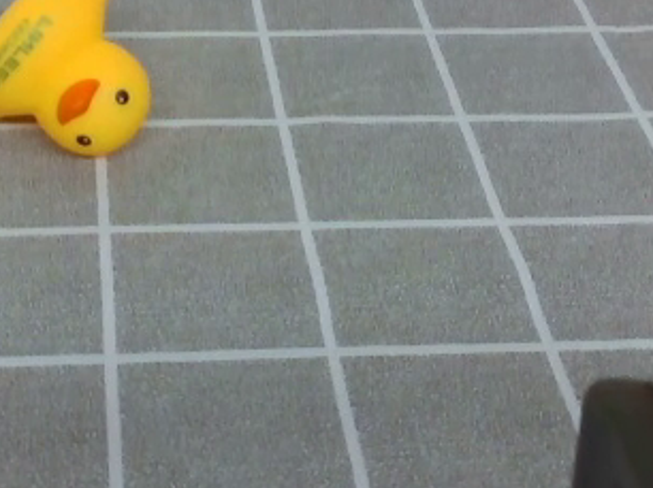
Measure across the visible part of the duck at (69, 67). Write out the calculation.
True size ≈ 4.5 cm
Edges: (3, 11), (139, 128)
Size in the image = √((139 - 3)² + (128 - 11)²) = 179 px
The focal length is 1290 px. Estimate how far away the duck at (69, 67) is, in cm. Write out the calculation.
Depth = focal length · true size / size in the image = 1290 · 4.5 / 179 = 32.4 cm
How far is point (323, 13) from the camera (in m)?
0.389
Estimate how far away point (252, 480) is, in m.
0.261
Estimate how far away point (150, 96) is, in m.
0.328
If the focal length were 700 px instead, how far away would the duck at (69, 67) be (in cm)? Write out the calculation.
Depth = focal length · true size / size in the image = 700 · 4.5 / 179 = 17.6 cm
